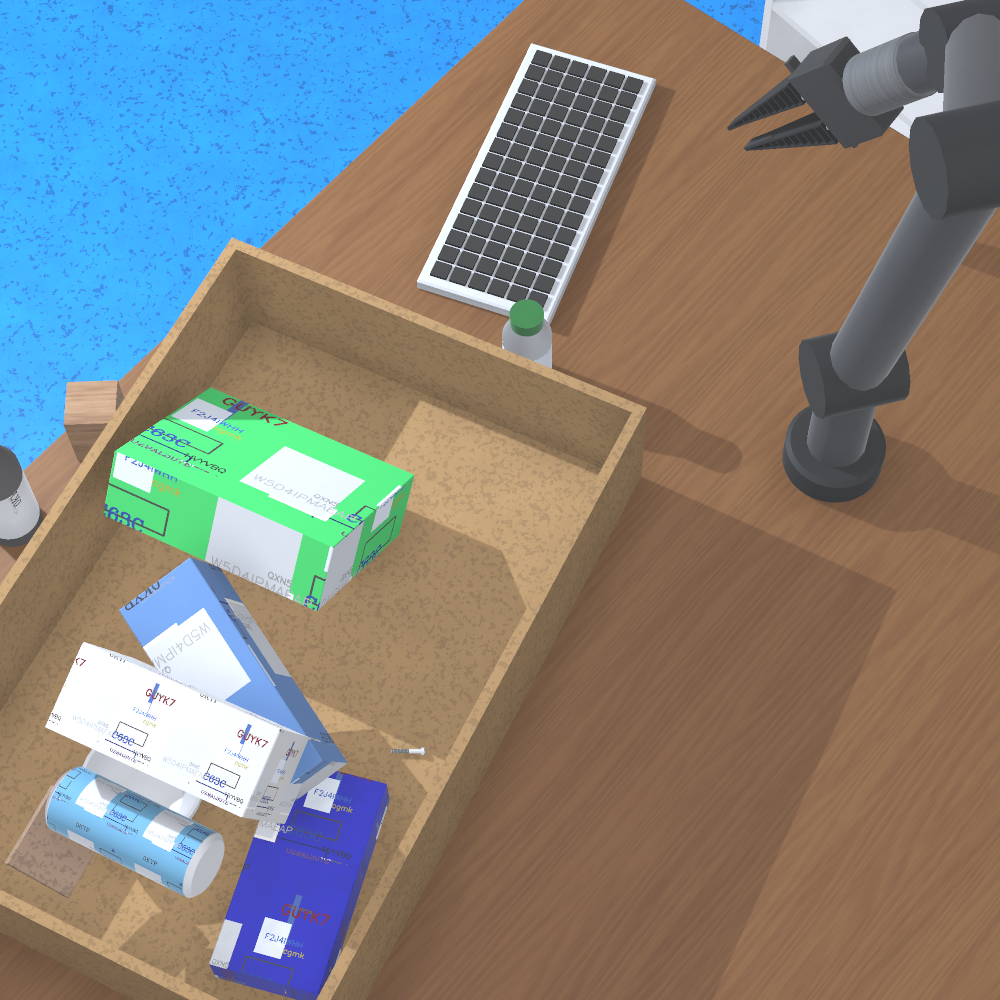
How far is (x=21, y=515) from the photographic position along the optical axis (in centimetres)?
182.4

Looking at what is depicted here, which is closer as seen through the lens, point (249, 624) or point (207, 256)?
point (249, 624)

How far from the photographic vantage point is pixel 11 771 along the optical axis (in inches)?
69.31

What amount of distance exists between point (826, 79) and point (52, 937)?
3.043ft

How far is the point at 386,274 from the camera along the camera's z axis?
1.989 meters

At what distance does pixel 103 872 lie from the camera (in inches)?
67.64

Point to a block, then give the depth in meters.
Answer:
(89, 412), 1.849 meters

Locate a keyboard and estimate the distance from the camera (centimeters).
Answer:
(537, 183), 201.7 centimeters

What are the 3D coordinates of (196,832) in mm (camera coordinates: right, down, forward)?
(-228, 249, 1594)

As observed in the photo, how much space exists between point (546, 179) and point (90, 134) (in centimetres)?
141.3

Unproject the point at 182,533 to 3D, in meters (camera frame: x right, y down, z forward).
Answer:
(-0.260, 0.027, 1.739)

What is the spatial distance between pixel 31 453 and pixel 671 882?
1.540 meters

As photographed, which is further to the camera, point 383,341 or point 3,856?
point 383,341

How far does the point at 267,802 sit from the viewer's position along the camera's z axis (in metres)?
1.595

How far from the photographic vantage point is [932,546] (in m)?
1.845

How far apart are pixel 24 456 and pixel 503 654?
57.95 inches

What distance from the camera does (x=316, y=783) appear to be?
5.533 feet

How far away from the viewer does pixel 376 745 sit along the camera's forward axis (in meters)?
1.765

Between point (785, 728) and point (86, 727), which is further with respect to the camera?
point (785, 728)
